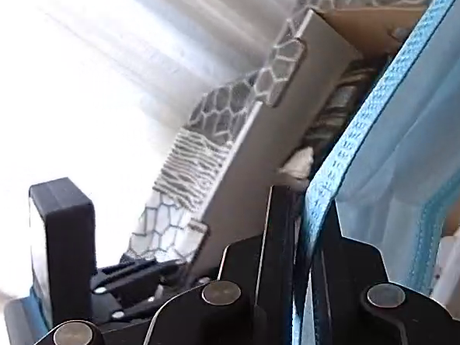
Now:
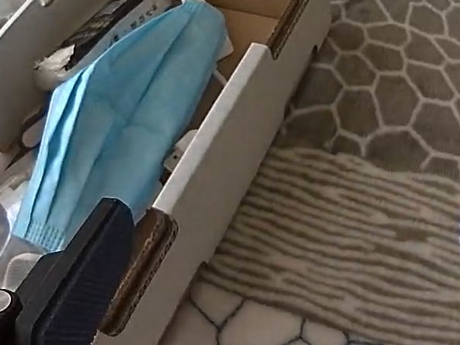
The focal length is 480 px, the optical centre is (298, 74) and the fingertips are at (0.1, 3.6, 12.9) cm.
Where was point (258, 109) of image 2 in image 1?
out of view
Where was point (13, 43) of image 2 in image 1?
[253, 153]
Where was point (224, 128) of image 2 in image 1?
out of view
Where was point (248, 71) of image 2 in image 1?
out of view
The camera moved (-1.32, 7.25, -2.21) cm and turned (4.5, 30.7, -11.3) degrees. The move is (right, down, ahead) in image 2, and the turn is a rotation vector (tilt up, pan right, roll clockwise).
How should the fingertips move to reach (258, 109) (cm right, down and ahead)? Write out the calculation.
Same point in image 1: out of view, so can't triangulate
Depth: about 23.3 cm
Right of the camera = (x - centre x) * depth / focal length = (258 - 298) * 23.3 / 480 = -1.9 cm
Down from the camera = (y - centre y) * depth / focal length = (109 - 74) * 23.3 / 480 = 1.7 cm
From the fingertips = (right, down, depth) - fingertips = (-1.9, 1.7, 23.3) - (0.1, 3.6, 12.9) = (-2.0, -1.9, 10.4) cm
Would the fingertips close on that exact spot? no
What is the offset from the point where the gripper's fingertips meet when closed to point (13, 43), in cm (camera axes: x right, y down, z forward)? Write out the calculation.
Same point in image 1: (253, 153)
Lens distortion: significant, but it mostly cancels in the depth
With the camera's turn undone = (253, 153) rotated by (-4.5, -30.7, 11.3) degrees = (-79, 174)
Parallax in y = 174 - 43 = 131 px
Pixels from centre = 174 - 74 = 100 px
Depth = (focal length * move down - pixels from centre * move ahead) / parallax = (480 * 7.25 - 100 * (-2.21)) / 131 = (3480 - (-221)) / 131 = 3701 / 131 = 28.3 cm
Right of the camera: about -19.3 cm
Down from the camera: about -2.1 cm
From the fingertips = (right, down, depth) - fingertips = (-19.3, -2.1, 28.3) - (0.1, 3.6, 12.9) = (-19.4, -5.7, 15.4) cm
Would the fingertips close on that exact spot? no
